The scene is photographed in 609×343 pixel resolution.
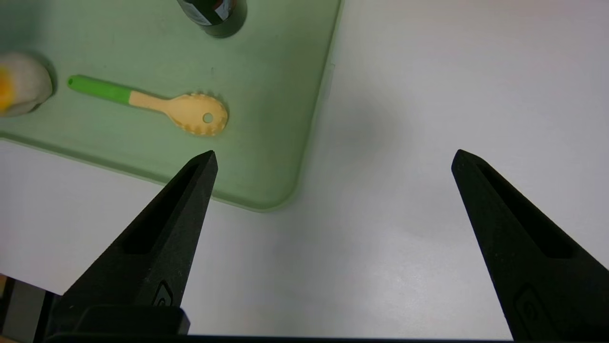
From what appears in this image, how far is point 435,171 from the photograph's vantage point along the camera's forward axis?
259mm

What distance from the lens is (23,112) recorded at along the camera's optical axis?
30.9 centimetres

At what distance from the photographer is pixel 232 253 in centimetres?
28.7

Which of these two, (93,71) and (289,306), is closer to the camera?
(289,306)

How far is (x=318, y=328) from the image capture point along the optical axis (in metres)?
0.273

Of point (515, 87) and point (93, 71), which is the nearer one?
point (515, 87)

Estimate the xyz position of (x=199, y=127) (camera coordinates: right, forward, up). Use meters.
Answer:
(-0.099, 0.284, 0.042)

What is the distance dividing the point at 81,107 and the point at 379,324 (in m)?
0.356

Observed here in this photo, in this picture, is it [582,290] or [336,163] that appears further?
[336,163]

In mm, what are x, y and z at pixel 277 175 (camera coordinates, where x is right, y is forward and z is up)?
(-27, 279, -2)

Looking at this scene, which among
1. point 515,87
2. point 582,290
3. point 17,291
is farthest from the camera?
point 17,291

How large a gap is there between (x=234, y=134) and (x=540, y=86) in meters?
0.261

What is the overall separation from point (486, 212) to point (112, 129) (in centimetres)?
33.2

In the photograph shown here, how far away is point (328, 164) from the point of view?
0.898 ft

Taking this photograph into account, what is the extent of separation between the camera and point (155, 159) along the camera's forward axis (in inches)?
11.74

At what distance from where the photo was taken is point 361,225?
0.268m

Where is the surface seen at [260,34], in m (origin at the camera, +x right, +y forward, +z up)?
(-0.043, 0.283, 0.128)

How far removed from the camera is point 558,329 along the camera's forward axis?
6.3 centimetres

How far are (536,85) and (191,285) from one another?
0.348m

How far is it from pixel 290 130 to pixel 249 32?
0.100 meters

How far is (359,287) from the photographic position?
268 millimetres

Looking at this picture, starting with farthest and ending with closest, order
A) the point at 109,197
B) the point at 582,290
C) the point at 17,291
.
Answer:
the point at 17,291 → the point at 109,197 → the point at 582,290

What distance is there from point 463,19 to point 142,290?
298mm
